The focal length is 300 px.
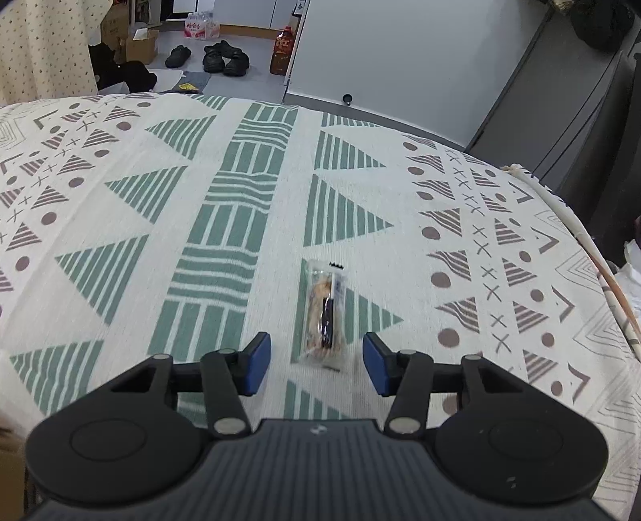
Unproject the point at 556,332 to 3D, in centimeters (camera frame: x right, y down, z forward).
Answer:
(22.5, 6.2, 20.7)

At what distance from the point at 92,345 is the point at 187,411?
2.80 inches

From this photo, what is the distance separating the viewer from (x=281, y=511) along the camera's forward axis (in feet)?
0.120

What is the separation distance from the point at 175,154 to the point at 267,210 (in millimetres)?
111

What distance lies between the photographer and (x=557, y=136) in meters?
0.711

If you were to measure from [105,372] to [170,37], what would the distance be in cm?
251.0

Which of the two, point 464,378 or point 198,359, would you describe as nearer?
point 464,378

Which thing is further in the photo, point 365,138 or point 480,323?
point 365,138

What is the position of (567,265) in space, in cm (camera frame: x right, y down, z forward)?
(29.2, -0.1, 25.7)

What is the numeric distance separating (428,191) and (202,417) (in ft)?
0.864

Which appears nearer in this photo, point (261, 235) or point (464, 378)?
point (464, 378)

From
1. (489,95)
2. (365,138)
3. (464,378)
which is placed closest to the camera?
(464,378)

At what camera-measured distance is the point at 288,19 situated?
5.444 ft

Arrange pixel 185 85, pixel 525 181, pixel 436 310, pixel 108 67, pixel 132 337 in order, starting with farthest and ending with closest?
pixel 185 85 → pixel 108 67 → pixel 525 181 → pixel 436 310 → pixel 132 337

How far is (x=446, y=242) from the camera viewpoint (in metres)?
0.237

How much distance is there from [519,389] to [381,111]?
1376 mm

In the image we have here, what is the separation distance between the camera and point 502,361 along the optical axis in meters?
0.185

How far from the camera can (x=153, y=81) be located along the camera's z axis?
107.4 centimetres

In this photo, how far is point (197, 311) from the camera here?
0.163 metres

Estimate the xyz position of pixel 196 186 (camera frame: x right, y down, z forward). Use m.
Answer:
(-0.097, -0.064, 0.218)

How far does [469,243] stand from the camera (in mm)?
244

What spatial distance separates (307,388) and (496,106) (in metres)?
1.462

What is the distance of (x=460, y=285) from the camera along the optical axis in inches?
8.46
